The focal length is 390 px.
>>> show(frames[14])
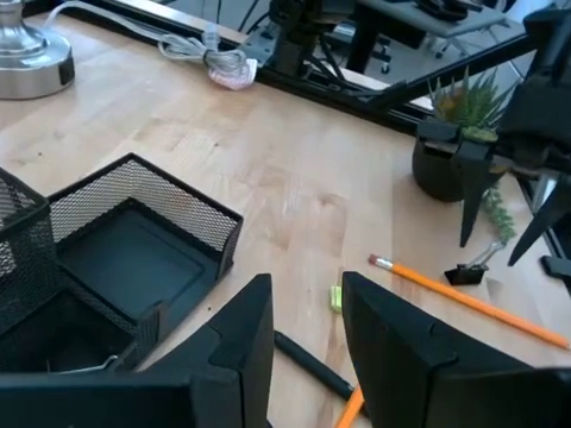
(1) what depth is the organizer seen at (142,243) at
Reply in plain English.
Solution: Close to 28.5 cm.
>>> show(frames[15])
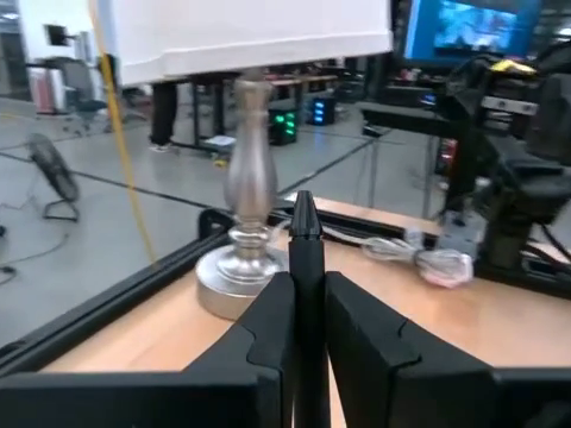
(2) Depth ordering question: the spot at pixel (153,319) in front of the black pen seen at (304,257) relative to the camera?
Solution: nope
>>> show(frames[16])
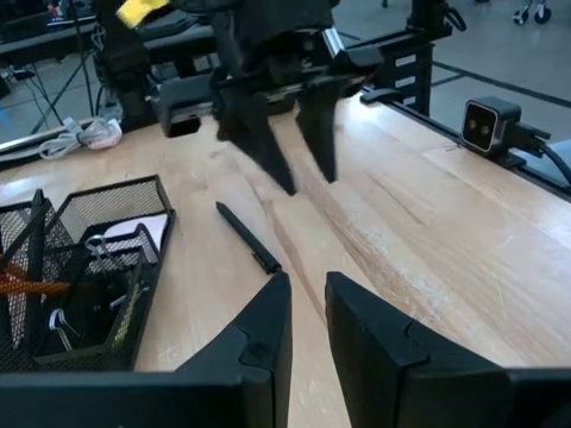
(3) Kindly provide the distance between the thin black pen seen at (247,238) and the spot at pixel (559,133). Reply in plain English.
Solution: 240.8 cm
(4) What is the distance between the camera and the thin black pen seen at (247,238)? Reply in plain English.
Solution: That's 36.1 cm.
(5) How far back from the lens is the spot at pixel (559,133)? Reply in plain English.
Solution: Somewhere near 216.0 cm.
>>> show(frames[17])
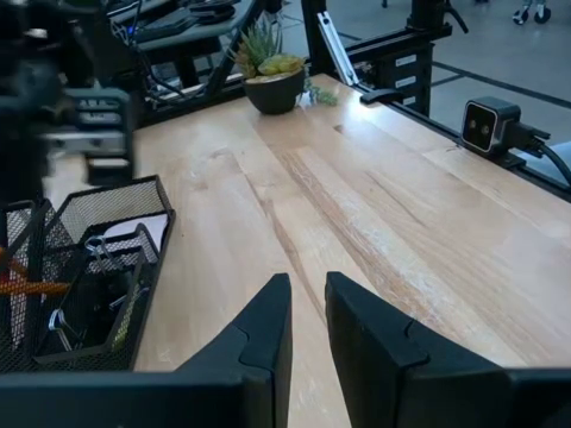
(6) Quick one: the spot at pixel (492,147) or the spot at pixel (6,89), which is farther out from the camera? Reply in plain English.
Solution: Farther: the spot at pixel (492,147)
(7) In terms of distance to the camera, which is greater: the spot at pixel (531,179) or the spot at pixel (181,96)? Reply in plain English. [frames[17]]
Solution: I think the spot at pixel (181,96).
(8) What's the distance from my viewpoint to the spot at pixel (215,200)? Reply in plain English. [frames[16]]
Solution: The camera is 43.8 cm from the spot at pixel (215,200).
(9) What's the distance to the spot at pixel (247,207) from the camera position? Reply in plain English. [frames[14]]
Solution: Roughly 35.4 cm.
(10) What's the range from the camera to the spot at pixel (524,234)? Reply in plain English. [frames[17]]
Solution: The camera is 30.9 cm from the spot at pixel (524,234).
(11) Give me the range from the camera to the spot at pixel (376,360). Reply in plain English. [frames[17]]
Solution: 6.9 cm, roughly.
